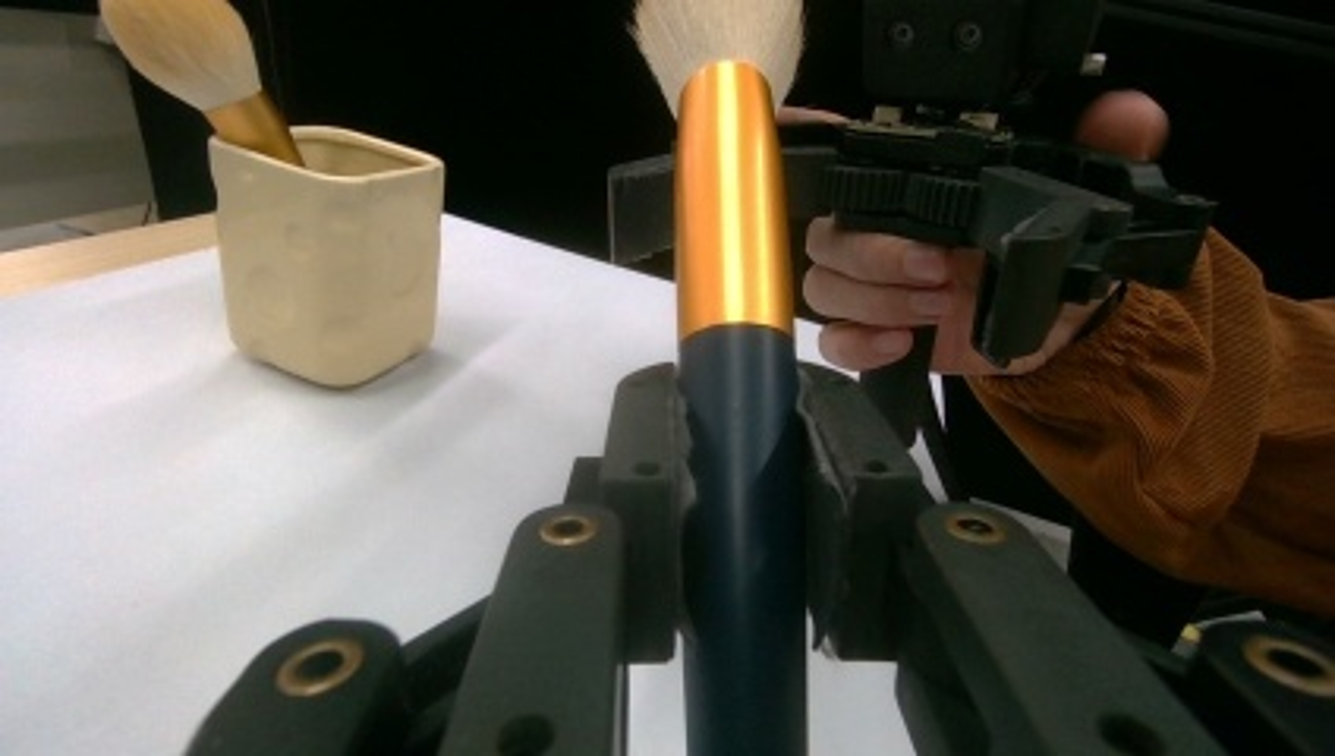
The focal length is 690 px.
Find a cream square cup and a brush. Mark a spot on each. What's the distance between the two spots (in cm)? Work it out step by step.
Cream square cup: pixel (325, 225), depth ≈ 29.7 cm
Brush: pixel (184, 39), depth ≈ 26.4 cm
Gap in the image plane ≈ 7.6 cm
Depth gap = 29.7 - 26.4 = 3.3 cm
Total distance = √(gap in the image plane² + depth gap²) = √(7.6² + 3.3²) = 8.3 cm
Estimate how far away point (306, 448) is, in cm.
29.9
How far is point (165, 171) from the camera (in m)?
1.172
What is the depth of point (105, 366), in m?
0.320
